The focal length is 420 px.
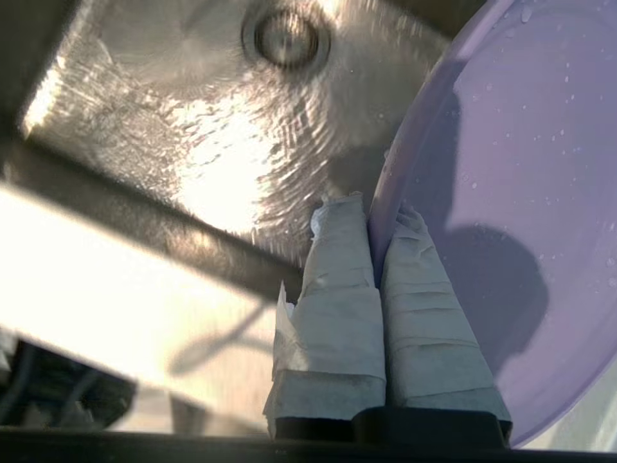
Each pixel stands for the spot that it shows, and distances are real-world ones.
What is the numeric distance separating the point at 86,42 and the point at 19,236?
1.186 ft

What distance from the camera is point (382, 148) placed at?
595mm

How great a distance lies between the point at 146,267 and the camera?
13.51 inches

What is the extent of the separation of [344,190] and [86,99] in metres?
0.360

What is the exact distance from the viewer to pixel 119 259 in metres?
0.341

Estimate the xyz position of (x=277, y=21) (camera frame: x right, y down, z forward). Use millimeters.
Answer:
(-44, -299, 596)

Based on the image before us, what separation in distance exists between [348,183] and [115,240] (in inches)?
12.96

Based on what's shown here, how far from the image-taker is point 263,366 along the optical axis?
35.5cm

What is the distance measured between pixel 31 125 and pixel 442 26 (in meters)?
0.560

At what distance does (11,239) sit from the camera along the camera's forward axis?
331 millimetres

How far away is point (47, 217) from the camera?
0.336 meters

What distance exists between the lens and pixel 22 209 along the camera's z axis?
33.4cm

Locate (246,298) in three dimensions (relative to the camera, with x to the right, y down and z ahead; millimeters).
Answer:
(-52, 57, 354)

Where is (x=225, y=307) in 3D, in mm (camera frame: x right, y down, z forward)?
(-69, 63, 354)

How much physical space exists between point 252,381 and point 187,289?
3.73 inches

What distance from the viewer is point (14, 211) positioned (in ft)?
1.091

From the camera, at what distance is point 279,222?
565 millimetres
